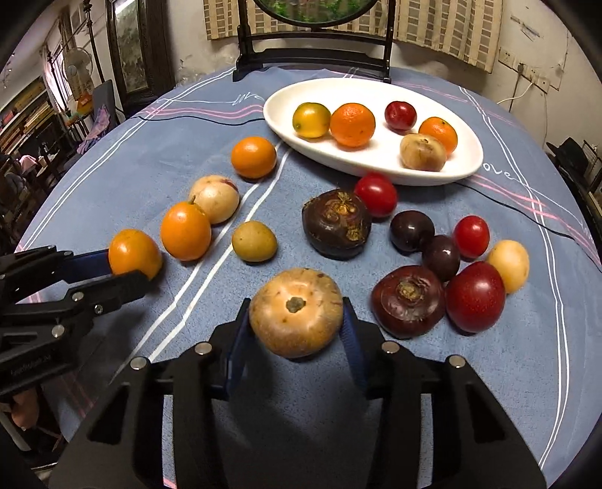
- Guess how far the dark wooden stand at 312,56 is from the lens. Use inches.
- Somewhere near 15.9 inches.
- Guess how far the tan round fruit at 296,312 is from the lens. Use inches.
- Somewhere near 3.8 inches.
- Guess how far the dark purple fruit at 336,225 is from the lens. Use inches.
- Somewhere near 5.3 inches.
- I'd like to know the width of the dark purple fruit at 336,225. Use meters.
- That'd be about 0.042 meters.
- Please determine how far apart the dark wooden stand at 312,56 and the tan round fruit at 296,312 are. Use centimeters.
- About 55.8 centimeters, straight-line.
